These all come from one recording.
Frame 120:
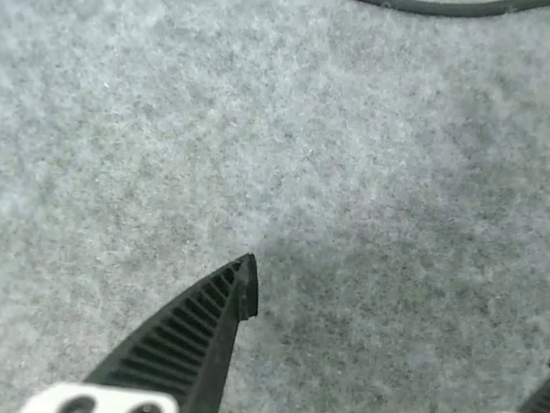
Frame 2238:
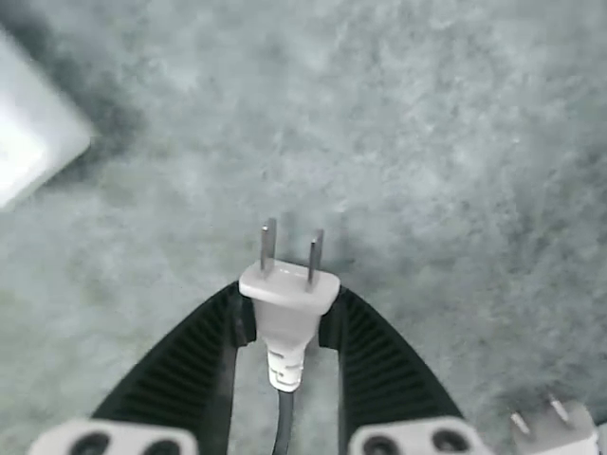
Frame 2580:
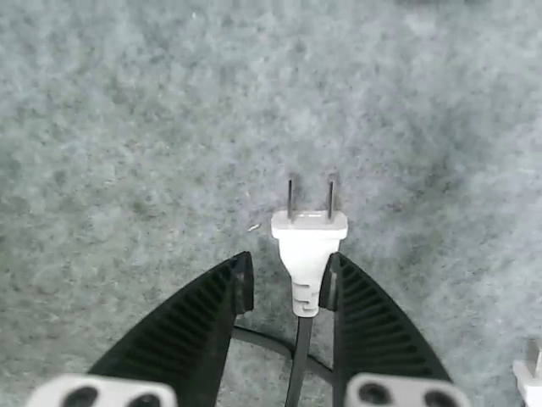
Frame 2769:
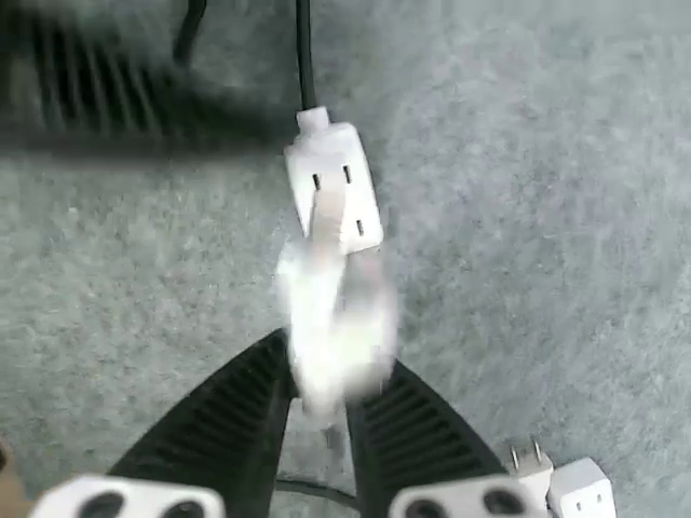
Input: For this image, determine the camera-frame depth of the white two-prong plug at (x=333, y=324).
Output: 11.1 centimetres
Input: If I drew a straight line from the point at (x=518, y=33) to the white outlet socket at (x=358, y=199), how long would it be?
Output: 9.5 centimetres
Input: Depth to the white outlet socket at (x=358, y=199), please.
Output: 18.7 centimetres
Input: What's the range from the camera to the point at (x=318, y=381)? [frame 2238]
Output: 14.4 centimetres
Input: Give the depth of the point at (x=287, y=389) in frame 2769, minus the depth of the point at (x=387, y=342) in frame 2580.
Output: 2.1 centimetres
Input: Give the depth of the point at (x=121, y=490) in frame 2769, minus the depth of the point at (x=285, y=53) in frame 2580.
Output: -3.9 centimetres
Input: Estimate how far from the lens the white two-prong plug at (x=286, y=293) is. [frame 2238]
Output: 11.0 centimetres
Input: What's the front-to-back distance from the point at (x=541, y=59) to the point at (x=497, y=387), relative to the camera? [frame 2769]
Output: 4.4 centimetres
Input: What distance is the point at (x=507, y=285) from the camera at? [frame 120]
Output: 13.5 centimetres
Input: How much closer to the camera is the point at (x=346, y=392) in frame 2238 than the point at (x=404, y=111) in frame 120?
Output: 5.1 centimetres
